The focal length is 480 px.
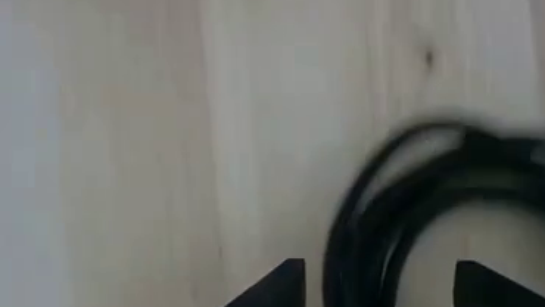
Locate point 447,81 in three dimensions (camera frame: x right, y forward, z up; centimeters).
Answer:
(5.0, 13.4, 2.0)

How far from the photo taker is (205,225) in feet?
0.465

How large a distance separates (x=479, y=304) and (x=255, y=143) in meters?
0.078

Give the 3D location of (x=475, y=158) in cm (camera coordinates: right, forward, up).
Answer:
(5.3, 12.1, -0.1)

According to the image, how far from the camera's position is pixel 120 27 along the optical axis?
0.153 metres

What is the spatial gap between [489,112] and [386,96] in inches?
1.16

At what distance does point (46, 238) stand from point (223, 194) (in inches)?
2.21

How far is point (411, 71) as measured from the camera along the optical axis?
0.447 feet

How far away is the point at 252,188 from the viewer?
141mm

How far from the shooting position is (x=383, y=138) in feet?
0.445

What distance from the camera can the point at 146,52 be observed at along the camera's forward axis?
15.1 centimetres

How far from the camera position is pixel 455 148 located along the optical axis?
0.127m

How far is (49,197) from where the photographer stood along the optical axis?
0.151 m

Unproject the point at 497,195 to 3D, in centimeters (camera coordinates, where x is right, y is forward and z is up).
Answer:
(6.0, 12.1, -1.1)

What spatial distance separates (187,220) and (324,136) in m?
0.047

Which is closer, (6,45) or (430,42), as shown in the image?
(430,42)

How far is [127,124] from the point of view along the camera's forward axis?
14.9cm

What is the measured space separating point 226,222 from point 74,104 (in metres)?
0.059

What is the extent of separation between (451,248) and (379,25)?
0.067 m

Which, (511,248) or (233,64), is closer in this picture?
(511,248)

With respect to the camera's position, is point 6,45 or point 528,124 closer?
point 528,124
